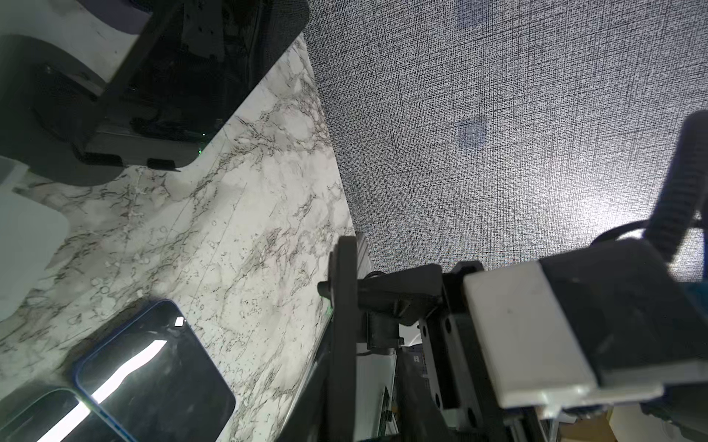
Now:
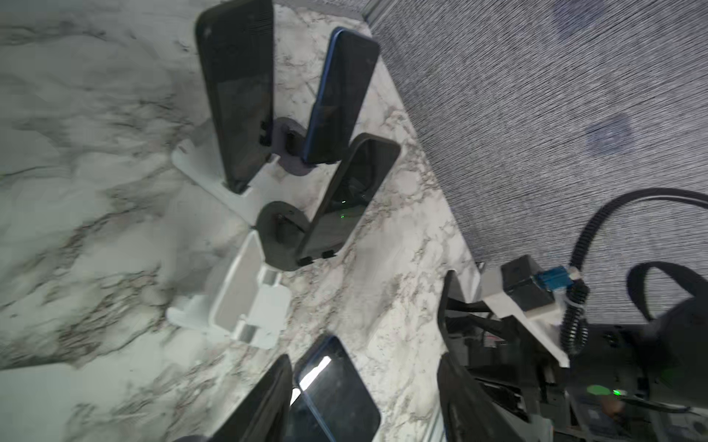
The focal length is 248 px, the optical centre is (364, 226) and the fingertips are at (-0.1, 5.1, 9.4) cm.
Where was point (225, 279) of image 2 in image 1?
out of view
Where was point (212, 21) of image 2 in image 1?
out of view
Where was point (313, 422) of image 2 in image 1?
[109, 437]
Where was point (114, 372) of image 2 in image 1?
out of view
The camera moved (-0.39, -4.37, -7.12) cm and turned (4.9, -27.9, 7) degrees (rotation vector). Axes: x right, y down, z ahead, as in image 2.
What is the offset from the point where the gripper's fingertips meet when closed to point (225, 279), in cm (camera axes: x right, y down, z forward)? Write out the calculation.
In image 1: out of view, so can't triangulate
Estimated depth ~ 15.7 cm
Right of the camera ~ -8.9 cm
Down from the camera ~ 3.1 cm
From the fingertips = (right, down, depth) - fingertips = (-8.9, 3.1, 15.7) - (-0.1, 5.1, 9.4) = (-8.8, -2.0, 6.3) cm
If I closed now, would that point be between the fingertips? no
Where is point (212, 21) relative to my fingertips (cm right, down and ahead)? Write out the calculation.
In image 1: out of view, so can't triangulate
Estimated depth ~ 13.8 cm
Right of the camera ~ -8.5 cm
Down from the camera ~ -10.7 cm
From the fingertips = (right, down, depth) - fingertips = (-8.5, -10.7, 13.8) - (-0.1, 5.1, 9.4) = (-8.4, -15.8, 4.4) cm
If I closed now, would that point be between the fingertips? no
